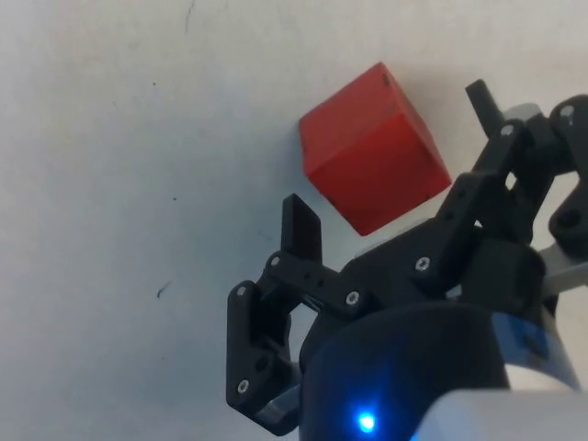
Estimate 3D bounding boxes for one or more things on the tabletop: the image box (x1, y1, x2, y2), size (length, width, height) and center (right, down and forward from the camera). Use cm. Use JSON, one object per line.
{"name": "red cube", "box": [300, 63, 451, 235], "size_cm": [5.0, 4.6, 5.3], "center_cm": [3.7, -3.5, 26.2]}

